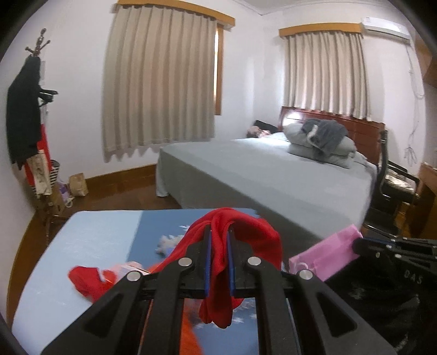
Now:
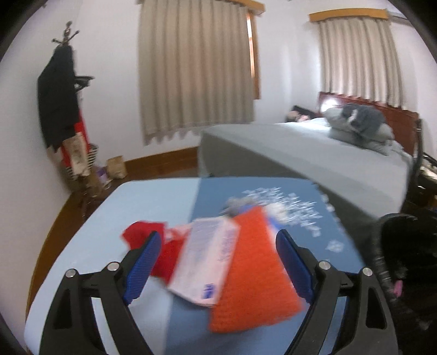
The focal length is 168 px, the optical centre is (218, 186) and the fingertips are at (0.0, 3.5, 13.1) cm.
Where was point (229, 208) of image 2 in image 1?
[161, 248]
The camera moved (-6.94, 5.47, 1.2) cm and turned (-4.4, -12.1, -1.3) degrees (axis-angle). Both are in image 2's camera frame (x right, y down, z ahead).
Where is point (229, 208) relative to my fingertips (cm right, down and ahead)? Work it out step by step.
Same point in image 1: (161, 248)
Lens distortion: too large to triangulate
Depth: about 31.8 cm
Right of the camera = (x - centre x) * depth / focal length = (229 - 218) * 31.8 / 168 = 2.1 cm
Down from the camera = (y - centre y) * depth / focal length = (208 - 186) * 31.8 / 168 = 4.2 cm
From the fingertips = (right, down, depth) - fingertips = (2.1, 4.2, 31.8) - (0.0, 3.5, 13.1) = (2.1, 0.7, 18.7) cm
Would the fingertips close on that exact spot? no
